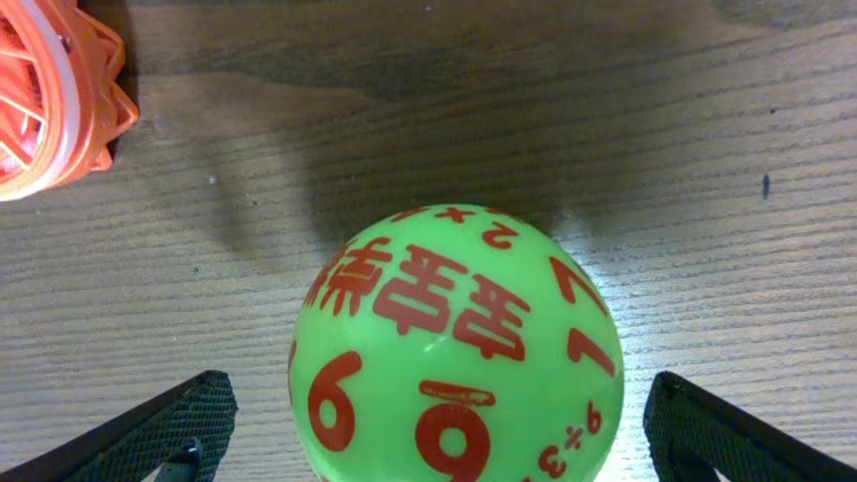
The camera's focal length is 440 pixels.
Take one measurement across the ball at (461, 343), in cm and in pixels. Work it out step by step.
Physical span ≈ 5.6 cm
Opposite edges: (293, 343), (619, 343)
Span in the image = 619 − 293 = 326 px
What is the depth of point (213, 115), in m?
0.109
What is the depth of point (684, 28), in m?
0.097
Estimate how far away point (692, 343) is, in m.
0.126
